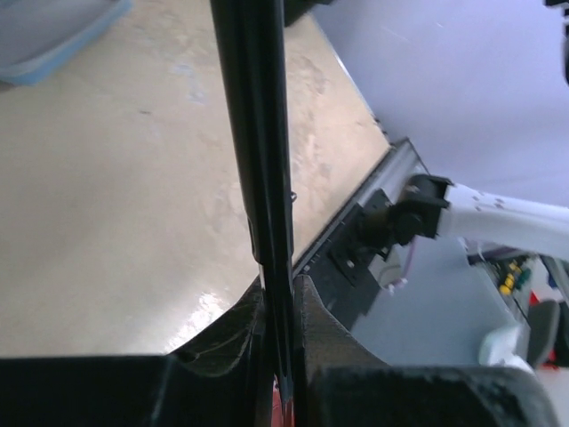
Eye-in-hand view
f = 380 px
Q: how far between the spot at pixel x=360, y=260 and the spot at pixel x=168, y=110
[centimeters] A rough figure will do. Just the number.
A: 34
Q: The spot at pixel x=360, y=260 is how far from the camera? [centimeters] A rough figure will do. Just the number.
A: 59
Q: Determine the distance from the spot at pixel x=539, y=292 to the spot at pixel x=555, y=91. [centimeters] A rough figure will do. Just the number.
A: 81
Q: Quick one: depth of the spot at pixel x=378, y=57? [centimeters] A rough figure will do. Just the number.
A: 75
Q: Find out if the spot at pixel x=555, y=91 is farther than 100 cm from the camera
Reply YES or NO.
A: NO
